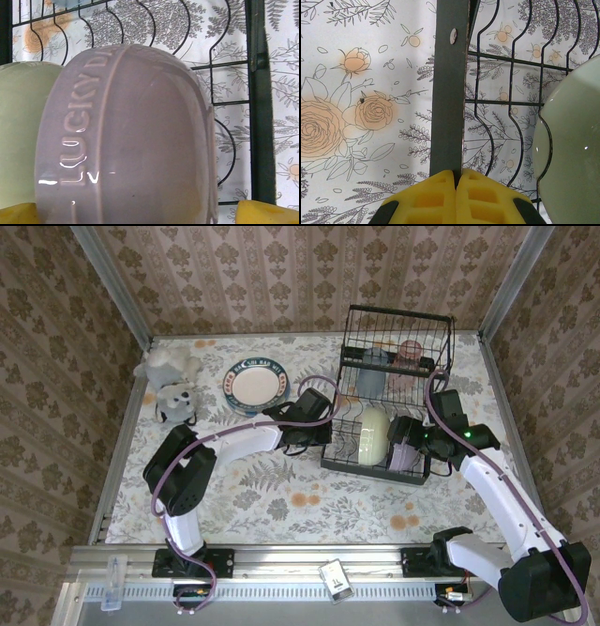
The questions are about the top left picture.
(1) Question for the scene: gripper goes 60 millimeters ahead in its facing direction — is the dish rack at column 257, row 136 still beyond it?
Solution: Yes.
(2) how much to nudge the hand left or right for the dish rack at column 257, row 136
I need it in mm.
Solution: Right 118 millimeters.
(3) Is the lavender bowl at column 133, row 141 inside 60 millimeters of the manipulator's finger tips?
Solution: Yes.
